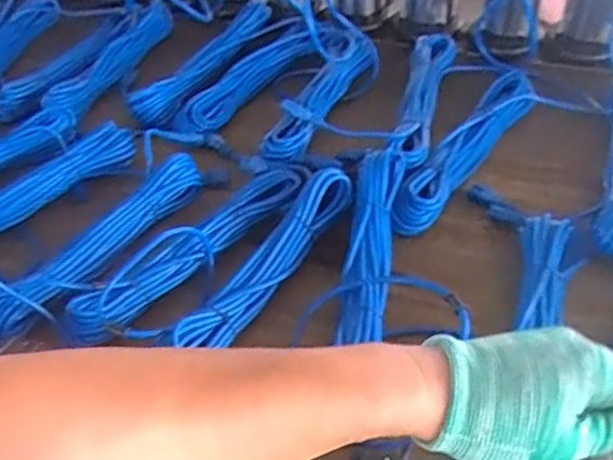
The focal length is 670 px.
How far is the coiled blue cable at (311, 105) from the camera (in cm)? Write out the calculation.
Endpoints: (369, 38), (266, 159)
Real size ≈ 24.1 cm
Size in the image = √((369 - 266)² + (159 - 38)²) = 159 px
Depth = focal length × real size / size in the image = 670 × 24.1 / 159 = 101.6 cm
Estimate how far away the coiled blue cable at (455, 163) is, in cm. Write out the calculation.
Endpoints: (526, 76), (393, 231)
Real size ≈ 28.1 cm
Size in the image = √((526 - 393)² + (231 - 76)²) = 204 px
Depth = focal length × real size / size in the image = 670 × 28.1 / 204 = 92.3 cm
